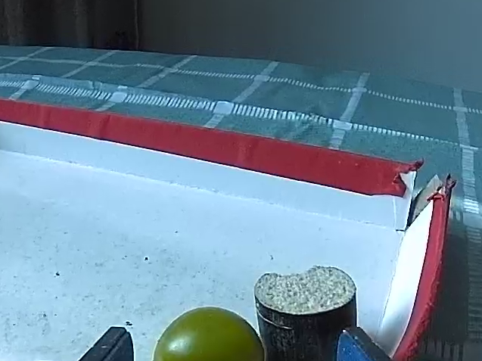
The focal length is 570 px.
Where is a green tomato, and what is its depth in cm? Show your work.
Position in the image: (210, 353)
Opposite edges: (159, 338), (263, 359)
Size in pixels = √((263 - 159)² + (359 - 338)²) = 106 px
Real size ≈ 3.2 cm
Distance = focal length × real size / size in pixels = 570 × 3.2 / 106 = 17.2 cm
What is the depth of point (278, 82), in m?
0.500
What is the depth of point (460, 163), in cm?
35.4
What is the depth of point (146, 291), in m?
0.232
